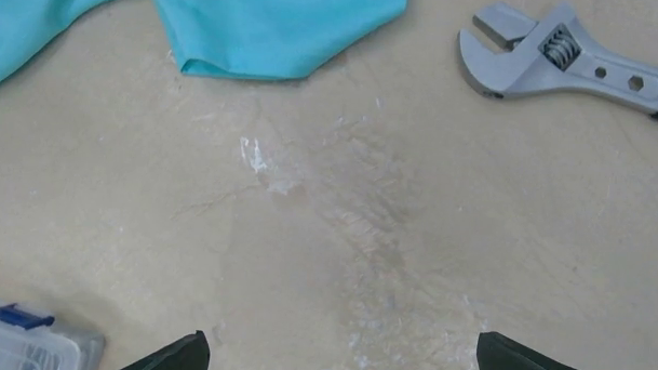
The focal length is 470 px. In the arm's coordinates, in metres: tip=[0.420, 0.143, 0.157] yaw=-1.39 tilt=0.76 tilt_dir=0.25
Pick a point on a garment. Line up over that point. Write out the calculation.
Garment: at (263, 14)
Where the gripper would land: (359, 288)
Gap right in the image ≈ -0.058 m
Gap up in the image ≈ 0.169 m
Image right, in the arm's axes = (cos(yaw), sin(yaw)) = (cos(-1.39), sin(-1.39)) = (0.180, -0.984)
Image up, in the arm's axes = (-sin(yaw), cos(yaw)) = (0.984, 0.180)
Move = gap right × image right + gap up × image up = -0.058 × (0.180, -0.984) + 0.169 × (0.984, 0.180) = (0.156, 0.087) m
New position = tip + move = (0.420, 0.143) + (0.156, 0.087) = (0.576, 0.230) m
Distance to move = √(0.156² + 0.087²) = 0.179 m
Already lined up (within 0.02 m)? 0.179 ≥ 0.02, so no
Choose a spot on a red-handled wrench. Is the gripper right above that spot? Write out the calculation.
Red-handled wrench: at (555, 61)
Where the gripper would land: (359, 288)
Gap right in the image ≈ 0.116 m
Gap up in the image ≈ 0.132 m
Image right, in the arm's axes = (cos(yaw), sin(yaw)) = (cos(-1.39), sin(-1.39)) = (0.180, -0.984)
Image up, in the arm's axes = (-sin(yaw), cos(yaw)) = (0.984, 0.180)
Move = gap right × image right + gap up × image up = 0.116 × (0.180, -0.984) + 0.132 × (0.984, 0.180) = (0.151, -0.090) m
New position = tip + move = (0.420, 0.143) + (0.151, -0.090) = (0.571, 0.053) m
Distance to move = √(0.151² + (-0.090)²) = 0.176 m
Lined up (within 0.02 m)? 0.176 ≥ 0.02, so no
